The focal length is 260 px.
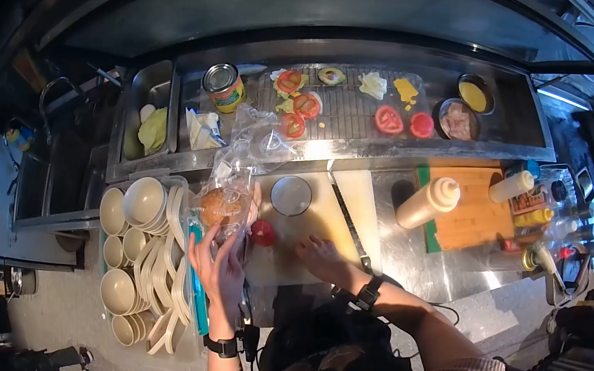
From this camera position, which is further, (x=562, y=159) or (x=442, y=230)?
(x=562, y=159)

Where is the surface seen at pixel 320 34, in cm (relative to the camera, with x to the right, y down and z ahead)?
(4.7, -43.2, 63.9)

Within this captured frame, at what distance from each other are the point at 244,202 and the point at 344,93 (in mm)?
391

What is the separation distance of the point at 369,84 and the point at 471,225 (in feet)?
1.602

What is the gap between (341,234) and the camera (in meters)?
0.604

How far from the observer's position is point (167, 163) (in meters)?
0.581

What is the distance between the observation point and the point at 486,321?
109.7 centimetres

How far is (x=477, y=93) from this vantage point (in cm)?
68.3

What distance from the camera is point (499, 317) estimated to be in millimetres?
1095

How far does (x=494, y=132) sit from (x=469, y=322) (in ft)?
3.860

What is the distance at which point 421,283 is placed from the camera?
1.856 feet

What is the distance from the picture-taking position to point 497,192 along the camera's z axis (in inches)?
23.90

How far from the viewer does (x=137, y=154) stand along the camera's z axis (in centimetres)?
64.3

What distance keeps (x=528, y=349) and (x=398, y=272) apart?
5.581 ft

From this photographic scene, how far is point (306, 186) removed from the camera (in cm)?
62.7

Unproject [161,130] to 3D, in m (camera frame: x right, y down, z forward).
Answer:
(-0.374, -0.152, 0.618)

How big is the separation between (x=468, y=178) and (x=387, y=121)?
311 mm

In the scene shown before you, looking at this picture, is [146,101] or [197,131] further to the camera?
[146,101]

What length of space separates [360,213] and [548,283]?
0.687 meters

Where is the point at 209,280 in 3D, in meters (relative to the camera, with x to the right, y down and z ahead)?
(-0.139, 0.140, 0.356)
